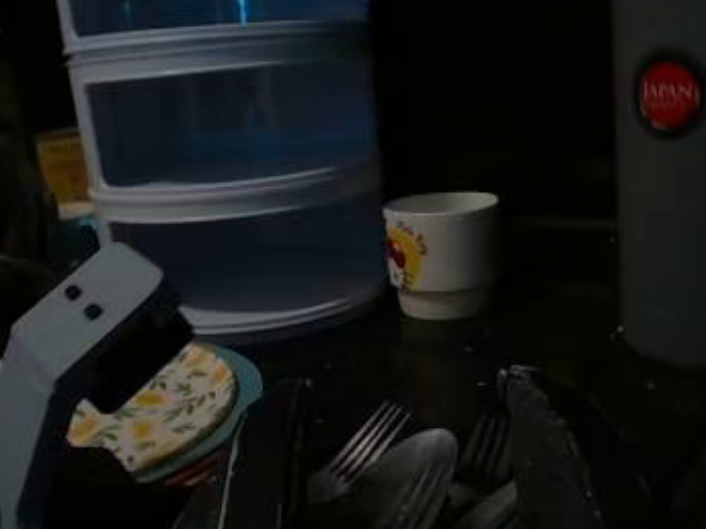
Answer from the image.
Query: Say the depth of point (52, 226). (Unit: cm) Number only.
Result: 69.7
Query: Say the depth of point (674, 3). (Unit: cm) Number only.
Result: 43.7
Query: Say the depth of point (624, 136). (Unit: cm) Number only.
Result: 48.4
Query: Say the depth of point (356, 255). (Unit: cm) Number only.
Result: 65.0
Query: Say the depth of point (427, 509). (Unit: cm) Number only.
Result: 34.2
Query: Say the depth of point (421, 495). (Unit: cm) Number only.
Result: 35.0
